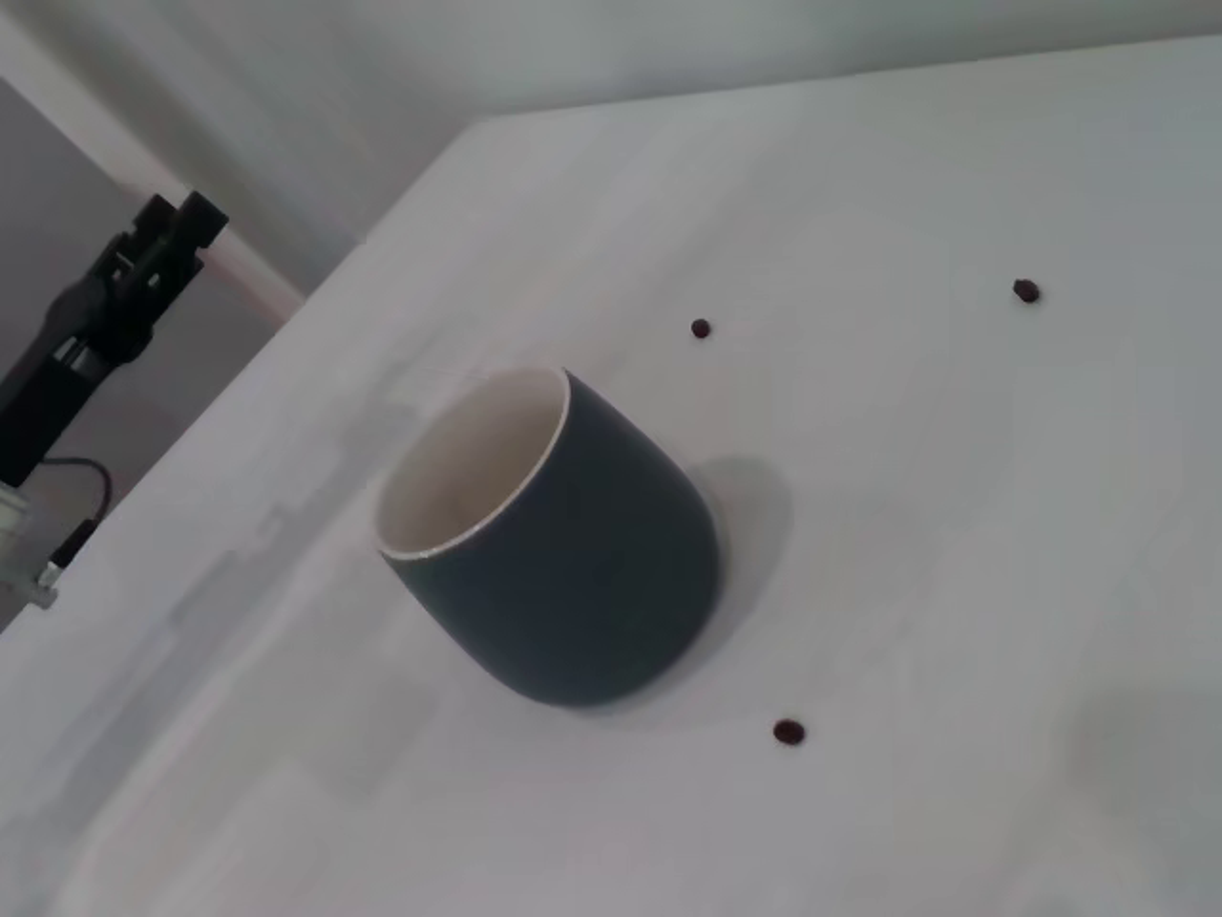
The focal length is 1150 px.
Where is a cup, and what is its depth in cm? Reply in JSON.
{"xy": [552, 547], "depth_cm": 33.9}
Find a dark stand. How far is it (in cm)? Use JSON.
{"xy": [105, 316], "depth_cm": 51.7}
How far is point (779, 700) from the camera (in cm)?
34.5
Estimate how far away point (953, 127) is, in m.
0.477
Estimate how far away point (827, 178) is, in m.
0.508
